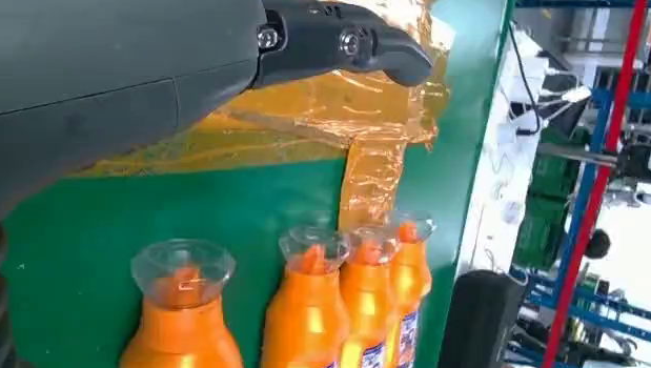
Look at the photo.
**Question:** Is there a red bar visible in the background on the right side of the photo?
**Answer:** Yes, there is.

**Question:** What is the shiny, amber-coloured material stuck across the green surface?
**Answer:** It appears to be adhesive packing tape.

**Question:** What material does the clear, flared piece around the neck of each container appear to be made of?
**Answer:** Transparent plastic

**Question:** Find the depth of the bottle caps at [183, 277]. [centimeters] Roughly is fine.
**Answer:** 28

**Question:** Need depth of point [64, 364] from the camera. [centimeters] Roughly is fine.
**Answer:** 28

